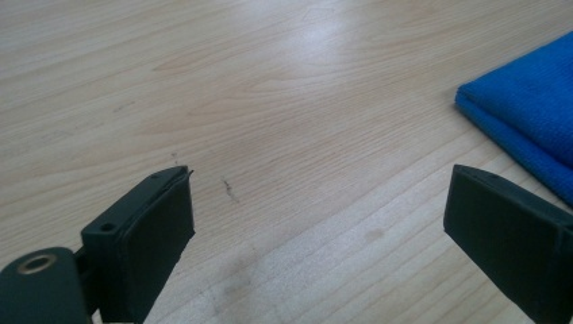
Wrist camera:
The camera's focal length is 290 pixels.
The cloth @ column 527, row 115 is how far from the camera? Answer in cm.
15.6

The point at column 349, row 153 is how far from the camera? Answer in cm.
17.0

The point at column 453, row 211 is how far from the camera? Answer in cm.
9.2

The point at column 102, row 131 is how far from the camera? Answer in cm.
18.3

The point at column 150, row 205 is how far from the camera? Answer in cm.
7.2

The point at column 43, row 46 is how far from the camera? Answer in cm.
23.1

